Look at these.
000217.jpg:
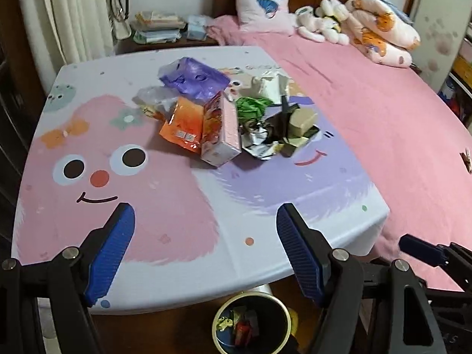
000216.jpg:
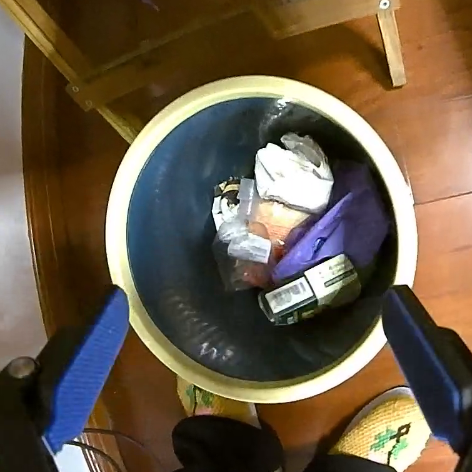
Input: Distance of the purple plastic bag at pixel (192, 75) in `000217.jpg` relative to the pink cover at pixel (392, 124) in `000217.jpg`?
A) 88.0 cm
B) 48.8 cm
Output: A
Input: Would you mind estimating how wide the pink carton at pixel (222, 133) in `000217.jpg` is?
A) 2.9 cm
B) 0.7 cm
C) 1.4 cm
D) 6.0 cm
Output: D
